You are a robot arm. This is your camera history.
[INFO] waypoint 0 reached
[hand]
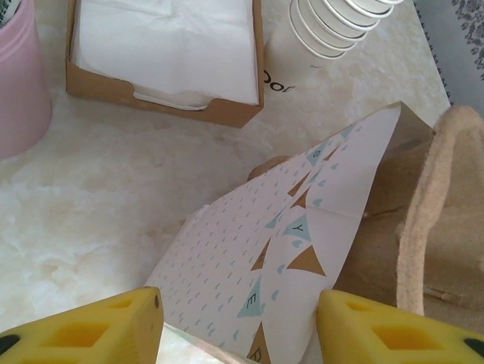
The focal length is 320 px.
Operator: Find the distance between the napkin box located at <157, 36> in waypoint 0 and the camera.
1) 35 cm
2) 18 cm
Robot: 1) 35 cm
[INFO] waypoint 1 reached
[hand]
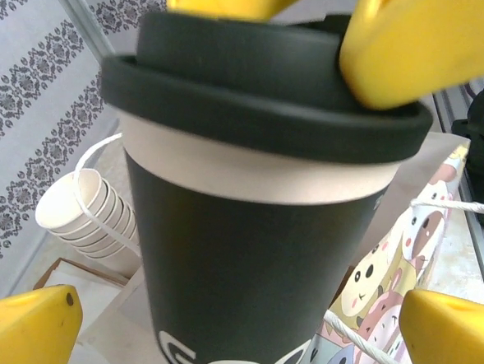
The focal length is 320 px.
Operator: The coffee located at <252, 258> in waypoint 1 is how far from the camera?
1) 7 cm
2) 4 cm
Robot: 1) 7 cm
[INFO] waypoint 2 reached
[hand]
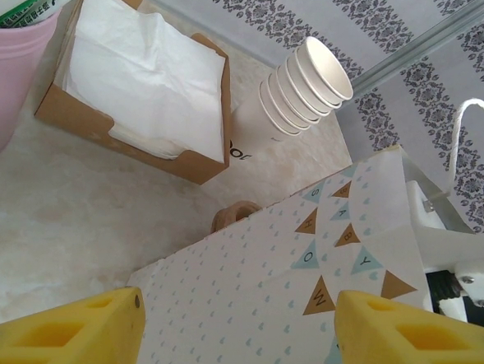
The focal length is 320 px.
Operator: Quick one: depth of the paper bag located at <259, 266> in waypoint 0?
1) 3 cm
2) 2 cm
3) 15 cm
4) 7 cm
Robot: 3) 15 cm
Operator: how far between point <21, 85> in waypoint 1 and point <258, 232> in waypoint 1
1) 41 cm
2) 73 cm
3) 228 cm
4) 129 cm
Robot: 2) 73 cm
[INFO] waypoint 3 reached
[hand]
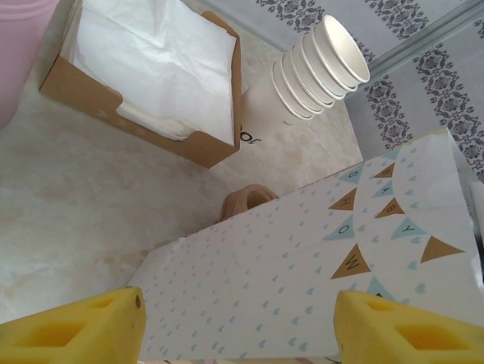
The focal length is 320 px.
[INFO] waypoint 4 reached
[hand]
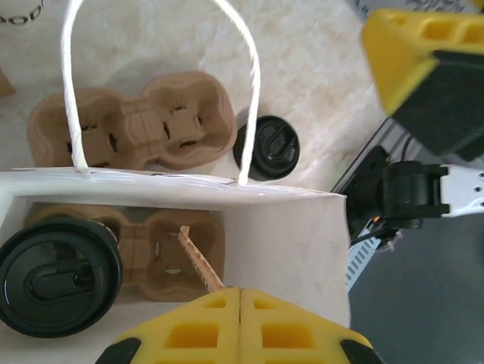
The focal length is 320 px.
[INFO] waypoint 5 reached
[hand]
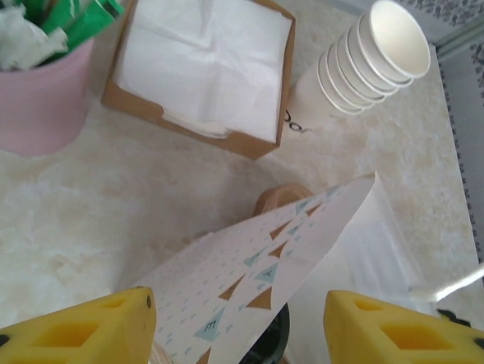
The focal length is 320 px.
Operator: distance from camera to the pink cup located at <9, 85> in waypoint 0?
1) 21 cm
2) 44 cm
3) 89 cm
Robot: 1) 21 cm
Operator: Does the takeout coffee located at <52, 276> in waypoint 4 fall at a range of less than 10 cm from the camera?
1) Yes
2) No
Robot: 2) No
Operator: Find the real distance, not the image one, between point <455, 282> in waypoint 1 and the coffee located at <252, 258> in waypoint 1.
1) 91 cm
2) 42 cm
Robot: 2) 42 cm
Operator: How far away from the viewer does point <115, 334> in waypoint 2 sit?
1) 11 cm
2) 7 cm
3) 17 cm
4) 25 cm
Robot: 2) 7 cm
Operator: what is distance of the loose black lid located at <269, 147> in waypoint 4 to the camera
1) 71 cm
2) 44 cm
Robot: 2) 44 cm
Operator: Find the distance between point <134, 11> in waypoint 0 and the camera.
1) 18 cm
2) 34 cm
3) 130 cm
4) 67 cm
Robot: 2) 34 cm
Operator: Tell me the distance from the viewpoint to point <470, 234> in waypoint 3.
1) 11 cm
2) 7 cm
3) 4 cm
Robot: 1) 11 cm
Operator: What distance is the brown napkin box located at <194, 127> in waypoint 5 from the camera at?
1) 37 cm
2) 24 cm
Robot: 1) 37 cm
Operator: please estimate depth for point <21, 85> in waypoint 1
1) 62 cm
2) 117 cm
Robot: 1) 62 cm
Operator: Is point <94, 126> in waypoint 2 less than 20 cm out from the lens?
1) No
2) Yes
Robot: 1) No
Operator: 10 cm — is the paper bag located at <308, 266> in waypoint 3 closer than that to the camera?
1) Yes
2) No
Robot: 2) No
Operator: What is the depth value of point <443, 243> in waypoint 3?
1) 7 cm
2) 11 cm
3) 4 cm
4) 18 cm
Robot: 2) 11 cm
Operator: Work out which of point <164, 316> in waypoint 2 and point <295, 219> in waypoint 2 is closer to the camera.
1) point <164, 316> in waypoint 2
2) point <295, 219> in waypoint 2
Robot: 2) point <295, 219> in waypoint 2
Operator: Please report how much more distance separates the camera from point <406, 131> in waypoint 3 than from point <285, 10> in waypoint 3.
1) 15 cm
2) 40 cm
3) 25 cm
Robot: 1) 15 cm
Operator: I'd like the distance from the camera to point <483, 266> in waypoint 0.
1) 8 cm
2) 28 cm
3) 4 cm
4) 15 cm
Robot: 4) 15 cm
